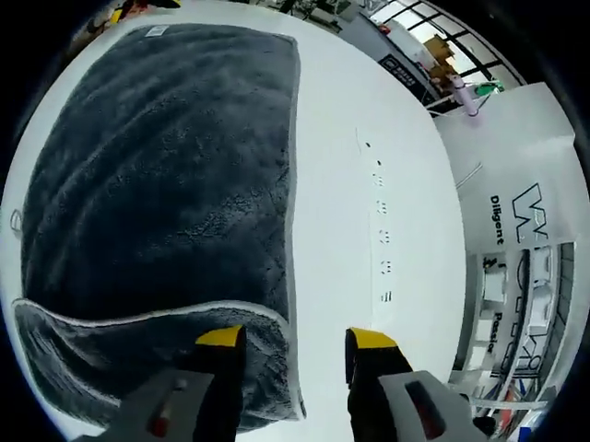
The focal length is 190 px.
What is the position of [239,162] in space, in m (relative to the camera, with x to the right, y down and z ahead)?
(-0.050, -0.066, 0.157)

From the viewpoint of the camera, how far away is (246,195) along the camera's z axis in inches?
6.17

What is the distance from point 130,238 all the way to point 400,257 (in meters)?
0.34

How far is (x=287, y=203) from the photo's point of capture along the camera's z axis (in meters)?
0.18

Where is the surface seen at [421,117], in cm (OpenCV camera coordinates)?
(45.5, -43.9, 49.6)

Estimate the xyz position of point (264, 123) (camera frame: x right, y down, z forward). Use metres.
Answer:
(-0.033, -0.117, 0.174)

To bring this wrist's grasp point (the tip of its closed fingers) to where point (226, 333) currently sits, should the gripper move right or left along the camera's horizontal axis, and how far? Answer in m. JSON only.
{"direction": "left", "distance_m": 0.049}

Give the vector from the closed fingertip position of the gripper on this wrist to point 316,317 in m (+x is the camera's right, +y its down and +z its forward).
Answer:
(0.010, 0.027, 0.062)

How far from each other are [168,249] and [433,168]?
0.61m

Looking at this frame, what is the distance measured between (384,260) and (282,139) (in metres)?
0.20

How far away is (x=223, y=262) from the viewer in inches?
5.63

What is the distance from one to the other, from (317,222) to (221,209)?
0.10 metres

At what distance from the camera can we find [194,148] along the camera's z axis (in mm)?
137

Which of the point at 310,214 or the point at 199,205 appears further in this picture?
the point at 310,214

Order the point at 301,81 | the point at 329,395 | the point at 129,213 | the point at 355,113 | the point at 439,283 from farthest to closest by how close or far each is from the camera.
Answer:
the point at 439,283, the point at 355,113, the point at 301,81, the point at 329,395, the point at 129,213

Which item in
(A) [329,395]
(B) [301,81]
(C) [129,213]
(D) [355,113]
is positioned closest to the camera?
(C) [129,213]

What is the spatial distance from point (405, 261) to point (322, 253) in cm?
17.2

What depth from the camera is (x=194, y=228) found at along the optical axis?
13.4 centimetres

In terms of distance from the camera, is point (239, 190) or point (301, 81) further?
point (301, 81)

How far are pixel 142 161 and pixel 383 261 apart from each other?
0.985 feet

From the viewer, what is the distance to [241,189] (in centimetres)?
15.6

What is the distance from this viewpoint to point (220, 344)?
81mm

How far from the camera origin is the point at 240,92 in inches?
6.35

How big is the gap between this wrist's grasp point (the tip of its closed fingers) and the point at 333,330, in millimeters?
90

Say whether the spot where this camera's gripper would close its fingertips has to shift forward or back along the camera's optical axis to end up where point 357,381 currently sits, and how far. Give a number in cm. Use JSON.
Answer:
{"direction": "back", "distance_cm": 6.3}

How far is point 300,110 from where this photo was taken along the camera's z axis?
211 mm
